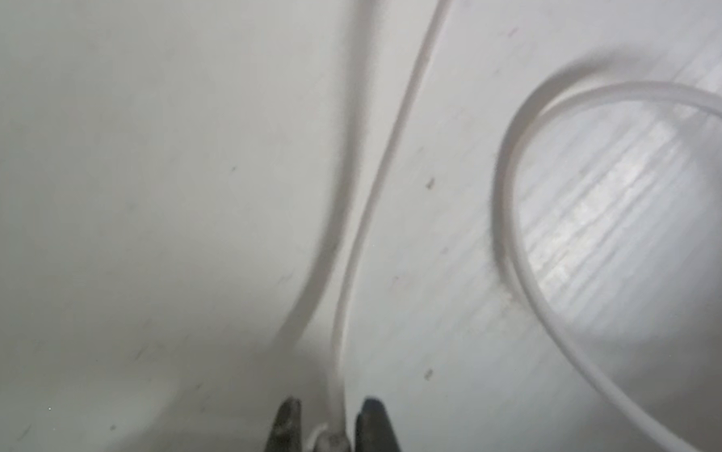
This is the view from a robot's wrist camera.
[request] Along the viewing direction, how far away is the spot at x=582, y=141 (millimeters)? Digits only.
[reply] 98
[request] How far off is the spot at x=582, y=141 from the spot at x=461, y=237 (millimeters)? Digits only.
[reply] 27
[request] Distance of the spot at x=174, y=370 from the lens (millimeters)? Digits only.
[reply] 102
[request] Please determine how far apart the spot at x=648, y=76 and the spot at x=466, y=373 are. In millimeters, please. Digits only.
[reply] 62
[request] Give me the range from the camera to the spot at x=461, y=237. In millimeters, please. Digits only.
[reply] 102
